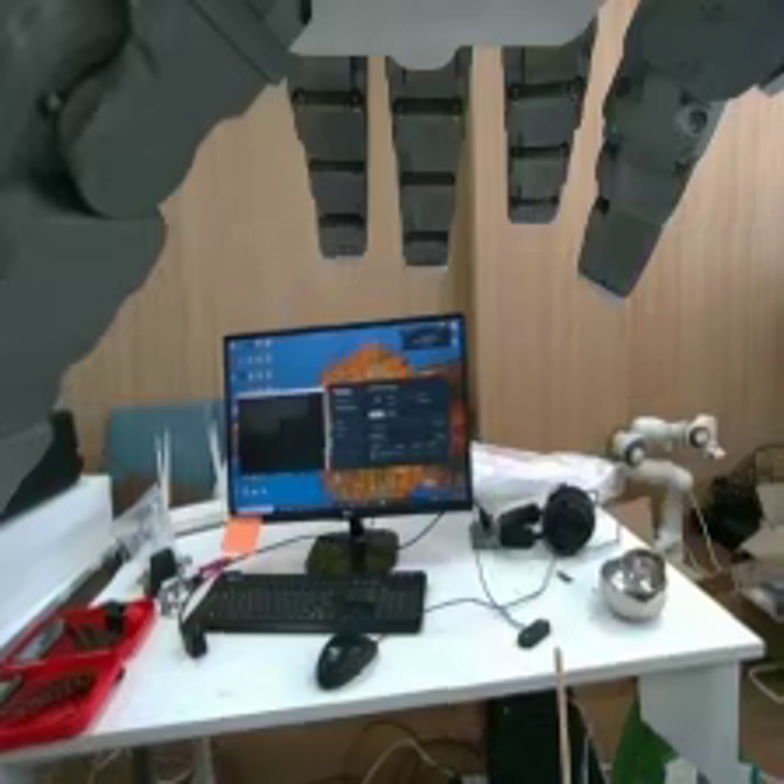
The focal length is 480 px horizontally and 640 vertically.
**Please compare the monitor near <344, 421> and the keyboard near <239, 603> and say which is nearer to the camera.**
keyboard

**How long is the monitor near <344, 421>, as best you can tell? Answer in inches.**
20.8

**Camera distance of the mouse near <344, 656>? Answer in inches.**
28.8

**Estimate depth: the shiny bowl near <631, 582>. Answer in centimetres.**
81.9

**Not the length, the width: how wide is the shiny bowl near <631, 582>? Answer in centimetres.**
10.8

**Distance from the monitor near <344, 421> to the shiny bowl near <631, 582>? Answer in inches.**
23.8

